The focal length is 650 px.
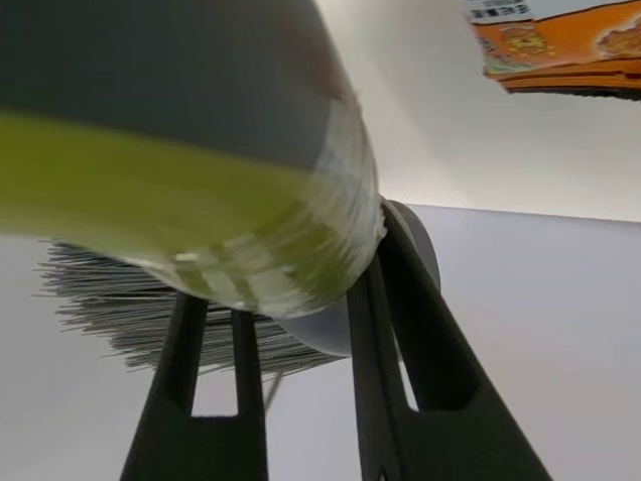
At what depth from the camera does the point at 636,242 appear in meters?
0.328

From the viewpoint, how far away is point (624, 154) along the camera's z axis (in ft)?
0.957

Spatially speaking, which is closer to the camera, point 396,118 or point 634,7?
point 634,7

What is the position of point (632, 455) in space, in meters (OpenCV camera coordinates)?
(0.128, 0.089, 0.283)

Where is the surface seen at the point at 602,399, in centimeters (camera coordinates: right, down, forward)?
(12.2, 7.0, 29.8)

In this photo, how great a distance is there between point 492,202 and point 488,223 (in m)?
0.012

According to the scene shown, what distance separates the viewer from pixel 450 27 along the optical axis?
0.841 feet

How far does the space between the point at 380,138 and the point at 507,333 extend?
118 millimetres

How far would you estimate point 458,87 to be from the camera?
0.944 ft

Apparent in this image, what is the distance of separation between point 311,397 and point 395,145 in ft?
0.479

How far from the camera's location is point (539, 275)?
34.0 centimetres

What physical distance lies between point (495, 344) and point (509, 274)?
1.51 inches

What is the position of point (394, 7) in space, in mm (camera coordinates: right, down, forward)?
(28, -90, 256)

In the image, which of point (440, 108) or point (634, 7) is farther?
point (440, 108)

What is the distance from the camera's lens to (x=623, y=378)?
0.299m

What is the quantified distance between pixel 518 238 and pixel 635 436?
0.112 meters

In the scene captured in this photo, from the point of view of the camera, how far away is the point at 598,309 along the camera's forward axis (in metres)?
0.319

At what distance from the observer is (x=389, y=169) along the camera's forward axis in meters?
0.377

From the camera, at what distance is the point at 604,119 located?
0.275 metres

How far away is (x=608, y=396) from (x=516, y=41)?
0.586 ft
